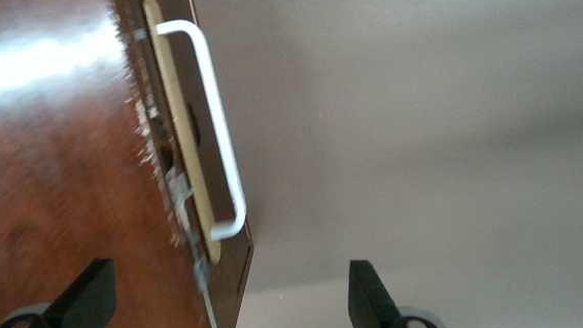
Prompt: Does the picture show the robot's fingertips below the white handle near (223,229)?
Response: yes

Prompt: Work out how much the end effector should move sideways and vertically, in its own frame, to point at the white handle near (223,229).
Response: 0.016 m to the left and 0.027 m down

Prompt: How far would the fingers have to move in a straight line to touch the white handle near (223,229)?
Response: 0.145 m

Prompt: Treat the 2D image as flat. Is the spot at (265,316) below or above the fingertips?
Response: below

